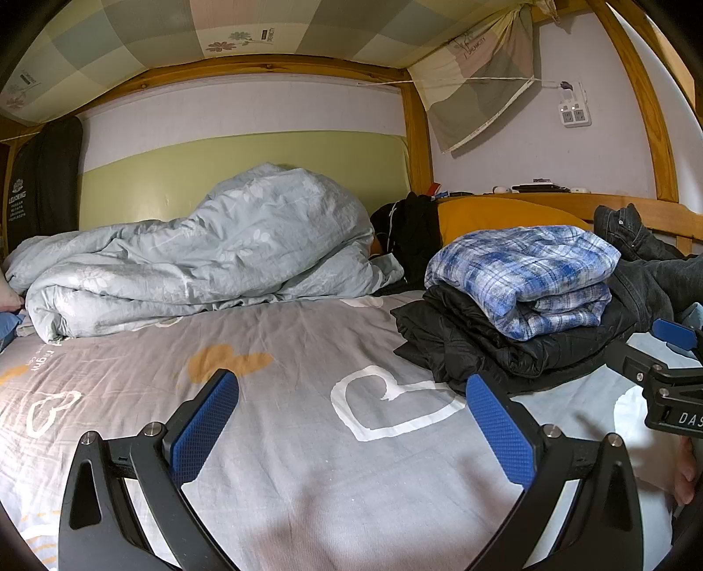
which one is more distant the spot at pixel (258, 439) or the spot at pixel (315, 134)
The spot at pixel (315, 134).
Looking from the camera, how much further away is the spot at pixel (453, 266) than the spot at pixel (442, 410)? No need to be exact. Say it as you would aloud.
Forty-two millimetres.
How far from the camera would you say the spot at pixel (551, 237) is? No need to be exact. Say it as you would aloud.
Two hundred forty-three millimetres.
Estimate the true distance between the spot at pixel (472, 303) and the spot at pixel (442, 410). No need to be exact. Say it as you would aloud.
One hundred four millimetres.
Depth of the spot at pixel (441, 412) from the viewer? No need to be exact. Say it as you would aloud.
Two hundred nineteen millimetres.
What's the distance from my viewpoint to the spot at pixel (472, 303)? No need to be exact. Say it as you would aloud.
Two hundred thirty-six millimetres.
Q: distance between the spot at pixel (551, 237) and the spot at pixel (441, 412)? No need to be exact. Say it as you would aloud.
Two hundred twenty-eight millimetres.
